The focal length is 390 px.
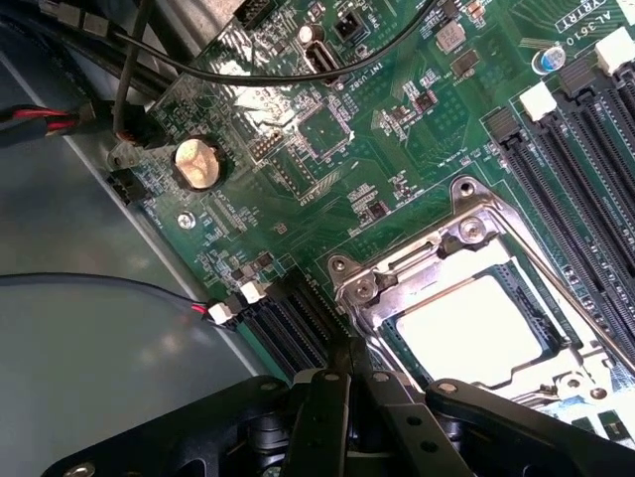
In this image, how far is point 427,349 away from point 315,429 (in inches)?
3.32

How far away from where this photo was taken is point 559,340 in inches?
5.56

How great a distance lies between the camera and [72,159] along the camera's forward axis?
16.5cm

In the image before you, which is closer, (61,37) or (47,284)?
(47,284)

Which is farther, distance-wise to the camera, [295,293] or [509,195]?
[295,293]

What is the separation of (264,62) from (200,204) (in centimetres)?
6.5

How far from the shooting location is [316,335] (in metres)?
0.171

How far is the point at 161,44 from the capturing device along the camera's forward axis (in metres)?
0.166

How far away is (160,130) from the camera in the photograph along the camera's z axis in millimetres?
159

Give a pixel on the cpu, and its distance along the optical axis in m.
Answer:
[474,327], 0.146 m

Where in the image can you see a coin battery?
[195,162]

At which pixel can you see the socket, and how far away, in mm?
(466, 231), 136 mm

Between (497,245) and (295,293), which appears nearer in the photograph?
(497,245)

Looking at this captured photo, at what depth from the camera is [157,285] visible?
0.164 m

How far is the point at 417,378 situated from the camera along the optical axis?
16.9cm

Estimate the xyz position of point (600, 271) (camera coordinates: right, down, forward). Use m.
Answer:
(0.096, 0.010, 0.131)

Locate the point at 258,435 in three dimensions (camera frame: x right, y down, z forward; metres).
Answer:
(-0.015, 0.049, 0.100)

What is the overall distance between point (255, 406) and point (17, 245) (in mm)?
99

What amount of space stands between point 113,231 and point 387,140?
11.8cm

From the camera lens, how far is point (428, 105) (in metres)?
0.130
